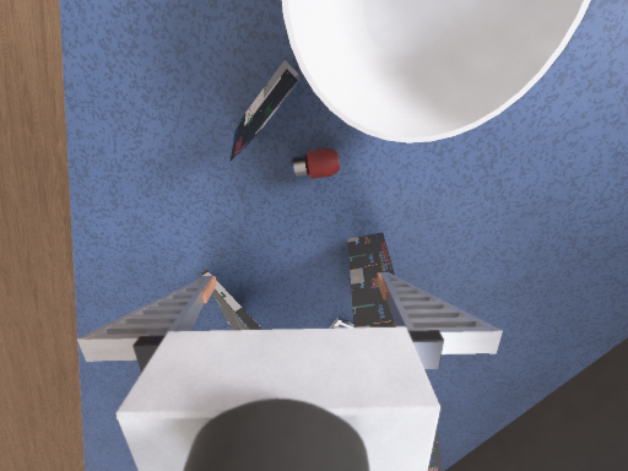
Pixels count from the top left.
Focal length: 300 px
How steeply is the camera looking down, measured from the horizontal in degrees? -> 59
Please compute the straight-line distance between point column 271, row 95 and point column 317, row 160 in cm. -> 5.6
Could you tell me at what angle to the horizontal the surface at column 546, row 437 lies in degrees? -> 90
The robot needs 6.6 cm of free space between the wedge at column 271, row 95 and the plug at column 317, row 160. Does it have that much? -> No.
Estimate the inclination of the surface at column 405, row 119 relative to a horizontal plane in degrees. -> 67
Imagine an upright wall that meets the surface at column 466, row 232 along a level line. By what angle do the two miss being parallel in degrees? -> 90
